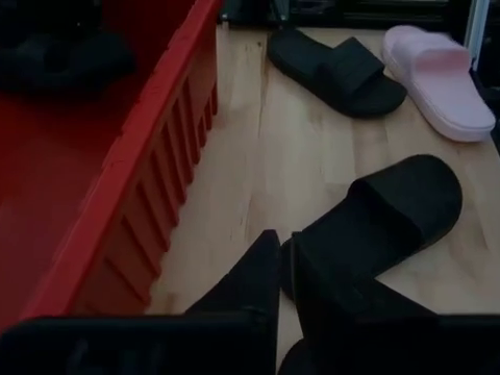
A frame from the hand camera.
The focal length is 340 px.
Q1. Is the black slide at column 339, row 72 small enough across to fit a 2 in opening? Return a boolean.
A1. false

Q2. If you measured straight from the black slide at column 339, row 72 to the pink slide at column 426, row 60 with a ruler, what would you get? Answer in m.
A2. Looks like 0.147 m.

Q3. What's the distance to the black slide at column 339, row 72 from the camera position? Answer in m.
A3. That's 0.488 m.

